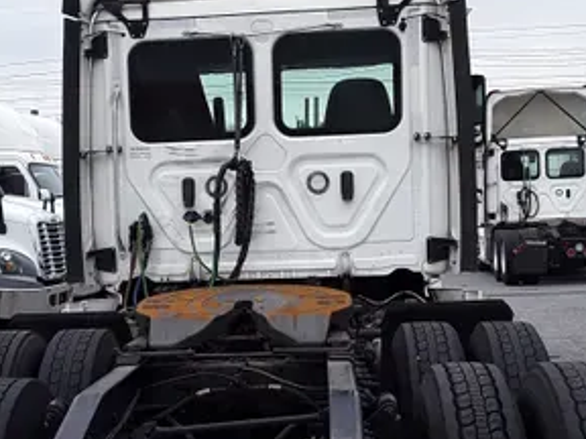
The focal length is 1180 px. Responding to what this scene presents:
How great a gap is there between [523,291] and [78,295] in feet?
47.5

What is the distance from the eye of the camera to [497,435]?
12.4 ft

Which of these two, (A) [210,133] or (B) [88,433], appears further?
(A) [210,133]

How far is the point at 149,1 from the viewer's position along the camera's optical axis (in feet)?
22.0

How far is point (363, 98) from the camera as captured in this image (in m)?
6.70

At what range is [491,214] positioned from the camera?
22982 mm

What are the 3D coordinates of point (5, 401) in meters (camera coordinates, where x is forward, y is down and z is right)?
(3.81, 0.60, -0.95)

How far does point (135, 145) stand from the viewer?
670 cm

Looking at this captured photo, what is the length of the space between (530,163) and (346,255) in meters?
15.9

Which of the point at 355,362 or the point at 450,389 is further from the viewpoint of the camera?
the point at 355,362

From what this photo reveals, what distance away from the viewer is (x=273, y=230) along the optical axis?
6.72m

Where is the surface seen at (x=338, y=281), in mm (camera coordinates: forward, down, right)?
(6827, 359, 261)

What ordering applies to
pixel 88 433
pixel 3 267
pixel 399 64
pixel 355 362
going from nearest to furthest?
pixel 88 433 → pixel 355 362 → pixel 399 64 → pixel 3 267

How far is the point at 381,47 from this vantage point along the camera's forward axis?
6.61 meters

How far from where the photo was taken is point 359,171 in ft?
22.0

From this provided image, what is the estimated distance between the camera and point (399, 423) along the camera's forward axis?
14.9ft

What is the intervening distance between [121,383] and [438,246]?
108 inches

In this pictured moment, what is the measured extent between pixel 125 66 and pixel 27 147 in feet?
44.7

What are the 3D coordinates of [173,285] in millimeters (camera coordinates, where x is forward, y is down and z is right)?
(6867, 387, -698)

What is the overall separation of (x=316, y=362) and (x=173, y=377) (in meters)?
0.60

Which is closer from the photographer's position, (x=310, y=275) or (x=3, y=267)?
(x=310, y=275)

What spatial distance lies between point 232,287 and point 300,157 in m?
0.95

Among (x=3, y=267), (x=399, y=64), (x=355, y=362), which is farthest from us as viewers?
(x=3, y=267)
